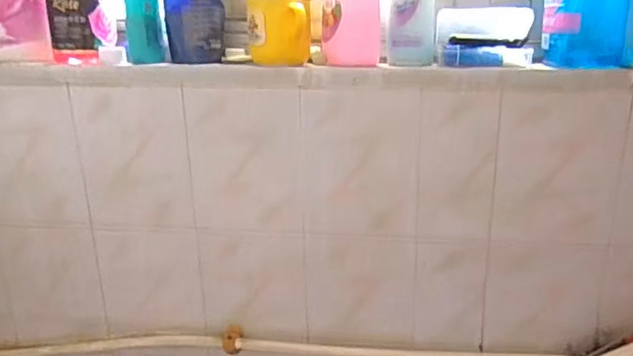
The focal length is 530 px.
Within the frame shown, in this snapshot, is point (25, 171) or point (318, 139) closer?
point (318, 139)

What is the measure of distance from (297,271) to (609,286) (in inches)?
16.39

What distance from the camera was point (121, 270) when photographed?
778 millimetres

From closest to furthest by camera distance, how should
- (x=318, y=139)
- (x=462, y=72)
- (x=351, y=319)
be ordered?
(x=462, y=72) → (x=318, y=139) → (x=351, y=319)

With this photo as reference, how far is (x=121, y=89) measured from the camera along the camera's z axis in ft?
2.292

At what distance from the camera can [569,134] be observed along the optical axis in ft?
2.004

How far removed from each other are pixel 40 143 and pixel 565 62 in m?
0.678

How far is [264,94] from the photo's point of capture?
25.98 inches

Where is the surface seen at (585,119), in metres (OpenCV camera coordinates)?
(0.318, -0.069, 0.601)

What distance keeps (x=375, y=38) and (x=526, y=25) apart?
0.191 metres

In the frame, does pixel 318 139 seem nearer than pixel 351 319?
Yes

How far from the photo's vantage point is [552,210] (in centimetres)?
64.8

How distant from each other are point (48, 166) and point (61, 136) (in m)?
0.049

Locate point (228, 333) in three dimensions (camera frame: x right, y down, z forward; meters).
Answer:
(-0.122, 0.219, 0.757)

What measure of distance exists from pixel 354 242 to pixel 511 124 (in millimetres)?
253

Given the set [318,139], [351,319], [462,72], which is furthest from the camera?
[351,319]

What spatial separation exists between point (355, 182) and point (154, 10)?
346 millimetres

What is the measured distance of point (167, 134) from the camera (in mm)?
702

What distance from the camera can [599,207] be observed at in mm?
637

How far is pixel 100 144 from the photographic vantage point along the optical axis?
28.52 inches

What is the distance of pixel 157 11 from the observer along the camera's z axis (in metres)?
0.711

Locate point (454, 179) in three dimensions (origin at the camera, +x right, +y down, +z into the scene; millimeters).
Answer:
(173, 2, 649)
